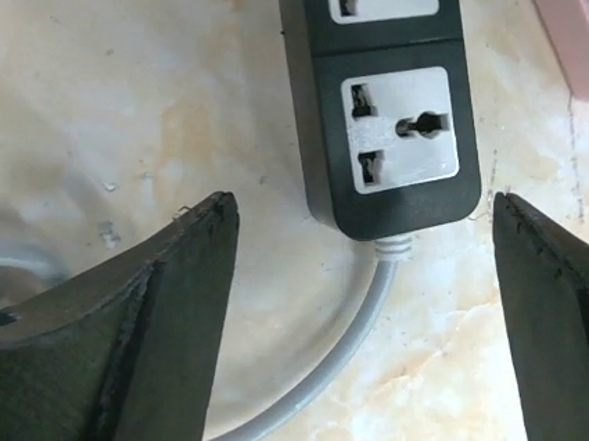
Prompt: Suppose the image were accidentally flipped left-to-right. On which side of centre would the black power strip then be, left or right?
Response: left

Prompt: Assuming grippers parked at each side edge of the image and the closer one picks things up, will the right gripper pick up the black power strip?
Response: yes

